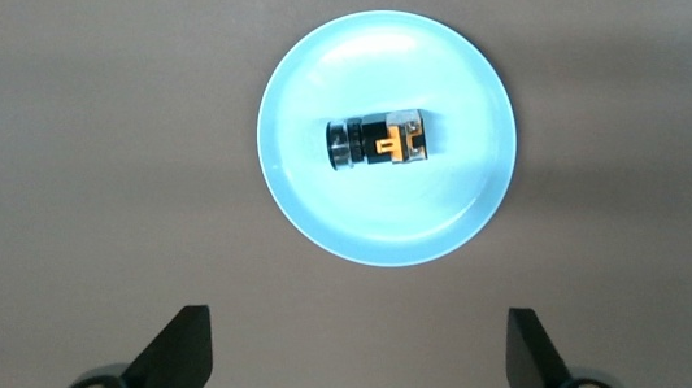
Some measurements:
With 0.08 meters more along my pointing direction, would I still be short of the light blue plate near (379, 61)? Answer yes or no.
Yes

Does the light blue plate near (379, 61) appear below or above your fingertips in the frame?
Above

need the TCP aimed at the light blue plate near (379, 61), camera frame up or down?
Up

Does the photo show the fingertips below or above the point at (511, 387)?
Above

